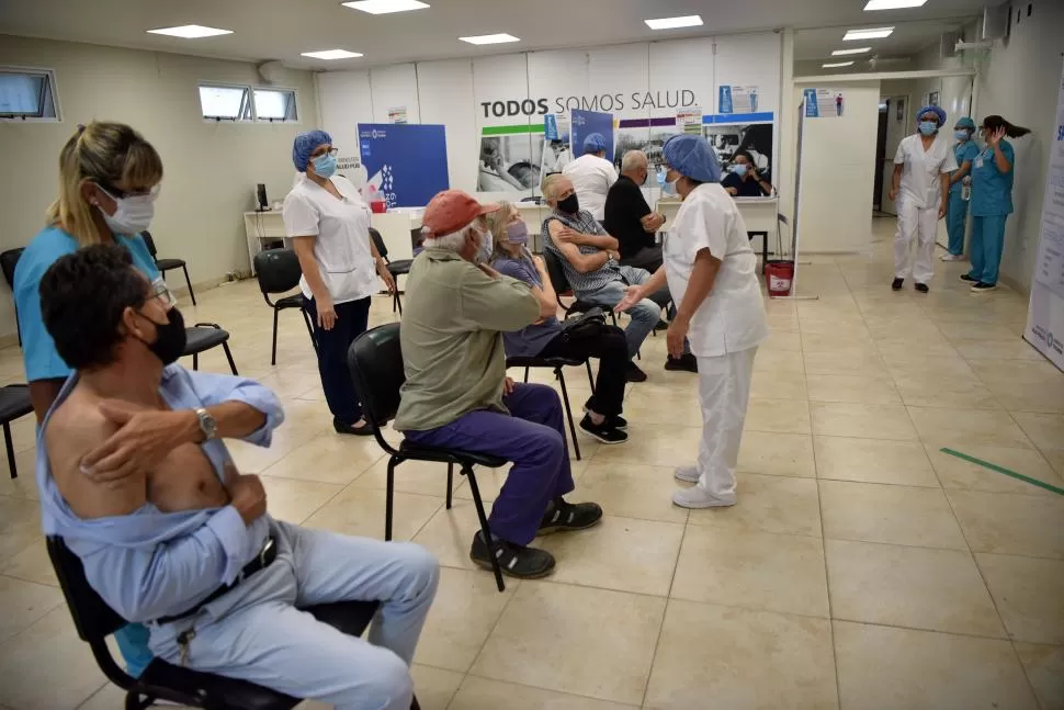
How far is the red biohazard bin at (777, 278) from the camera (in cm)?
655.5
